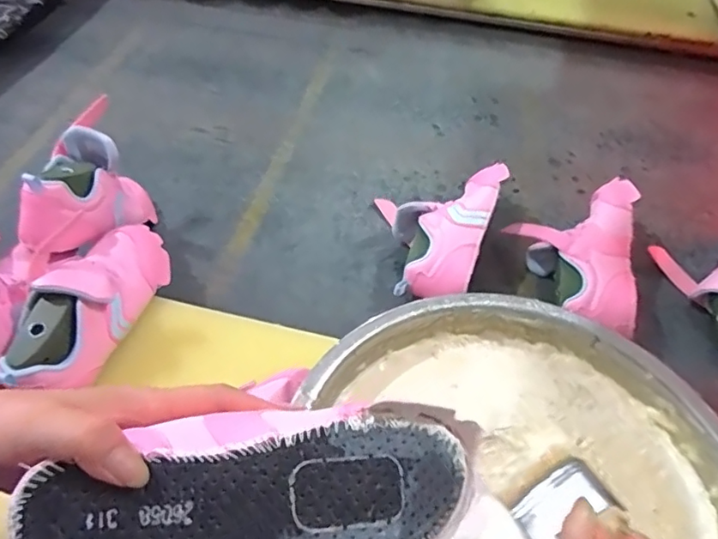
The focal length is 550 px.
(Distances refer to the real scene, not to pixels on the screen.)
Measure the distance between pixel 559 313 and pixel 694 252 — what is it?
38.9cm

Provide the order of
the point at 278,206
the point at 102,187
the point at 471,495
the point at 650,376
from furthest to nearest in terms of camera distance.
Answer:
the point at 278,206 → the point at 102,187 → the point at 650,376 → the point at 471,495

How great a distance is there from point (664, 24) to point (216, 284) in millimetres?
964

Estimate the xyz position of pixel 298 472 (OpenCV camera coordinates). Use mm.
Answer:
(-28, 94, 252)

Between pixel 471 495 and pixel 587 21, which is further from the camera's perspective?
pixel 587 21

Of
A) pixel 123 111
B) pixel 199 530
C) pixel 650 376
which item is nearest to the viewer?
pixel 199 530

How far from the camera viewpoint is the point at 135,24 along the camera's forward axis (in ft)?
3.260

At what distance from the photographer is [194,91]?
0.878 metres

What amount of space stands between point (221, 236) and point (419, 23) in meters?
0.637

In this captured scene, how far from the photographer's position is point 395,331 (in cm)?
47.3

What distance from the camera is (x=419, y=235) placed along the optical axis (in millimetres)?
649

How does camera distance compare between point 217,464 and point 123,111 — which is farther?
point 123,111

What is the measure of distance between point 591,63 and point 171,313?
2.858ft

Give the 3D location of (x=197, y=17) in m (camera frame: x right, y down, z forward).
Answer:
(-0.300, -0.466, 0.998)

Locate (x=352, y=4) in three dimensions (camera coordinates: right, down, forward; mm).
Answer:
(-15, -512, 1063)

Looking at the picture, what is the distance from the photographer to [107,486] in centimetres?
24.4

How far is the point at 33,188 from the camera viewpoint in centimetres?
50.4

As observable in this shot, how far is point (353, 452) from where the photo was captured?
258mm

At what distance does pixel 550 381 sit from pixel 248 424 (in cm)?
31.2

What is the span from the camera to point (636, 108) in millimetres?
950

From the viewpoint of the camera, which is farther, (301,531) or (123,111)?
(123,111)

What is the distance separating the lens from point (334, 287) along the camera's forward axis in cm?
66.0

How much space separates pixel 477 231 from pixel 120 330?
0.396 meters
